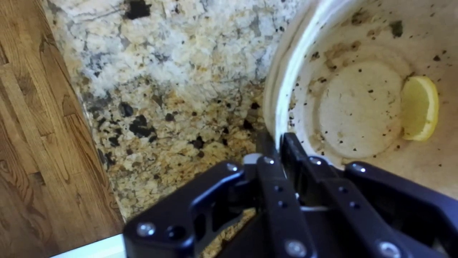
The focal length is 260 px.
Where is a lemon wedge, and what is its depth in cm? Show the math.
Pixel: (420, 108)
Opposite edges: (420, 76), (420, 141)
Span in pixels = 141 − 76 = 65 px
Real span ≈ 5.2 cm
Distance from the camera = focal length × real span / span in pixels = 260 × 5.2 / 65 = 20.8 cm
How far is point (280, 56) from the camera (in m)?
0.159
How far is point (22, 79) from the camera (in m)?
1.075
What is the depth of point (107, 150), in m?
0.225
